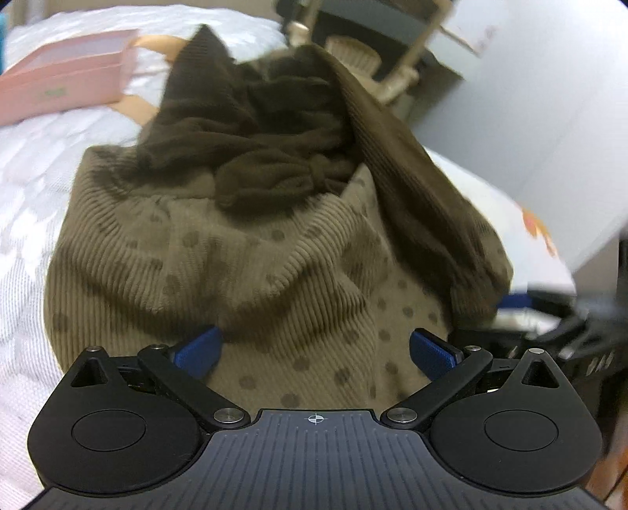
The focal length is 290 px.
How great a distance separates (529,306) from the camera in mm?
197

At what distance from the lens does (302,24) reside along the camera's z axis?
31.27 inches

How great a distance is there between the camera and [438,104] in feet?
4.75

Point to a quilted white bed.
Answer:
(24, 165)

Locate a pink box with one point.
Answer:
[67,75]

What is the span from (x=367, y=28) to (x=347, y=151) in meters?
0.94

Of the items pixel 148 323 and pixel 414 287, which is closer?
pixel 148 323

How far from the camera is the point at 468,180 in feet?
1.14

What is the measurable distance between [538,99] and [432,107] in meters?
0.81

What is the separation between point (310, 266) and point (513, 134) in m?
1.23

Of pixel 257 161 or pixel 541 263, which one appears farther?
pixel 541 263

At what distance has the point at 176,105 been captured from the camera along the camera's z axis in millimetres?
185

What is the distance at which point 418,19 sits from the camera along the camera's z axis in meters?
0.72

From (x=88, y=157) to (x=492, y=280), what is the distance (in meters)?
0.30

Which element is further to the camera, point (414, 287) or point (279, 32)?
point (279, 32)

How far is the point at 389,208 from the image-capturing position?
21.2 centimetres

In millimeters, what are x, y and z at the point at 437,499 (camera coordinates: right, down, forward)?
(21, 41, 34)

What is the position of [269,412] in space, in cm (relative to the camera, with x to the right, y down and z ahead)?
(-1.1, 3.6, 6.2)

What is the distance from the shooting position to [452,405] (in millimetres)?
61
